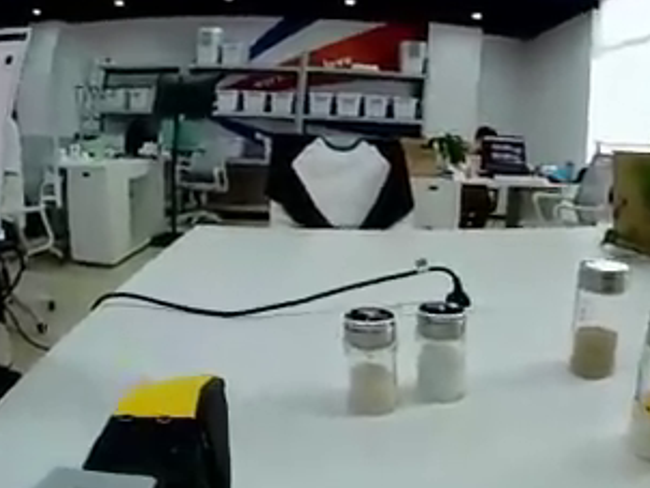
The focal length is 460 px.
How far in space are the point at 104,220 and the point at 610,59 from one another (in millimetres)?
4519

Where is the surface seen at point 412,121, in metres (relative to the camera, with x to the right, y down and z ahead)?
(0.981, -1.414, 5.012)

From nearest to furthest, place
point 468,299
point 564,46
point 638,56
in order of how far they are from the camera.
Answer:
1. point 468,299
2. point 638,56
3. point 564,46

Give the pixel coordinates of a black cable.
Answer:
(259, 310)

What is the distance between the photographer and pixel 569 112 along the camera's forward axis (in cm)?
409.4

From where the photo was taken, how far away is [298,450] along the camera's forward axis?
337 mm

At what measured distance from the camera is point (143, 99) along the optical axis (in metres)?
5.050

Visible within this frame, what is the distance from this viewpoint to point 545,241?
3.476 ft

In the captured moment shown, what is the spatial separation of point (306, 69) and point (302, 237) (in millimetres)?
4309

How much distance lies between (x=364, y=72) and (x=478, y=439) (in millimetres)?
5118

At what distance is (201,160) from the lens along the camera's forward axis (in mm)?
5220

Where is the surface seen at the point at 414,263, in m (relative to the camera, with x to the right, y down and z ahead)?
(0.175, 0.038, 0.879)

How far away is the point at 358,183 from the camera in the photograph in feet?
4.628

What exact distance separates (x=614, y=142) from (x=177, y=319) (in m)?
4.029

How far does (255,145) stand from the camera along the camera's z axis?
17.097ft

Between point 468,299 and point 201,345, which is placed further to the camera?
point 468,299

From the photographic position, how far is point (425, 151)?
3058 mm

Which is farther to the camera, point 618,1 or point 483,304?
point 618,1
